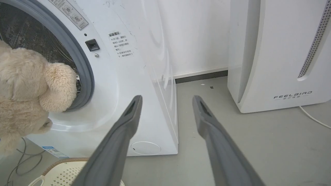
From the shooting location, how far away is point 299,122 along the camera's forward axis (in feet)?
1.602

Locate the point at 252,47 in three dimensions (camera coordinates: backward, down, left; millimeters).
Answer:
(-417, -148, -293)

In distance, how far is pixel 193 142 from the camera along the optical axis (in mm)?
547

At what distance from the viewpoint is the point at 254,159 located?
44.0 cm

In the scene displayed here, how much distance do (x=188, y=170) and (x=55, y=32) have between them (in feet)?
1.831

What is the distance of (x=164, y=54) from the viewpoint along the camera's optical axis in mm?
572

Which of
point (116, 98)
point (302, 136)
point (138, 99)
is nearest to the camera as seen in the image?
point (138, 99)

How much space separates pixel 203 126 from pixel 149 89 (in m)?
0.225

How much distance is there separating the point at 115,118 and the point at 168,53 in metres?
0.505

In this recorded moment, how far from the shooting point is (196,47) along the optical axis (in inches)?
28.98

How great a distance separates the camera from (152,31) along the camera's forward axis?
37.9 centimetres

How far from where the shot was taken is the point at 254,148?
1.526ft

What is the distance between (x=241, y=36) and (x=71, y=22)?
488 mm

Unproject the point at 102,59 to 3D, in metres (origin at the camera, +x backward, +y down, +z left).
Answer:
(-0.279, -0.071, 0.138)

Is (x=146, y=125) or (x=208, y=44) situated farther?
(x=208, y=44)

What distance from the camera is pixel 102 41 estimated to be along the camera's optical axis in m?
0.253

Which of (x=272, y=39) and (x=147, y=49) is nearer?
(x=147, y=49)
